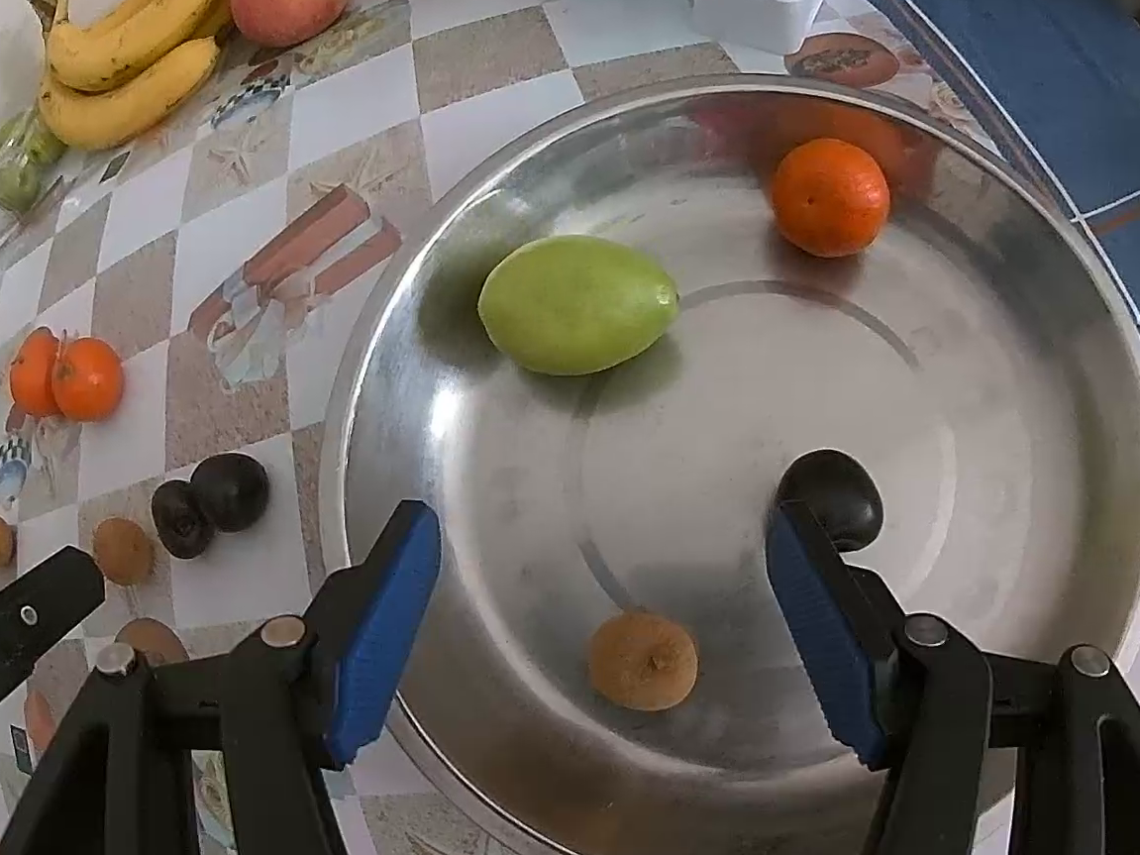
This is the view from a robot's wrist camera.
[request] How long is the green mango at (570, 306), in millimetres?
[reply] Roughly 55 mm
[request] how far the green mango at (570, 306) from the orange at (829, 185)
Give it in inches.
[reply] Roughly 3.2 in
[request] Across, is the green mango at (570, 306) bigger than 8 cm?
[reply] Nope
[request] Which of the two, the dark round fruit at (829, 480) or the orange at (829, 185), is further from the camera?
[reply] The orange
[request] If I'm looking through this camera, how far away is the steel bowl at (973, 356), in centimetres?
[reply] Roughly 16.5 cm
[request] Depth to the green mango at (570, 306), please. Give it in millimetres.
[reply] Roughly 158 mm
